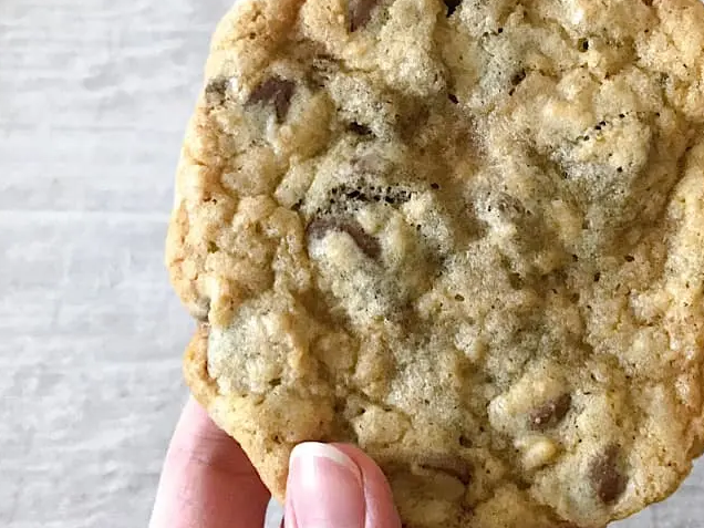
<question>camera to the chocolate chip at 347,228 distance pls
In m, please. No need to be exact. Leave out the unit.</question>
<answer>0.24</answer>
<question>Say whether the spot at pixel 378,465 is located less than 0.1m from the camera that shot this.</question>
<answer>no</answer>
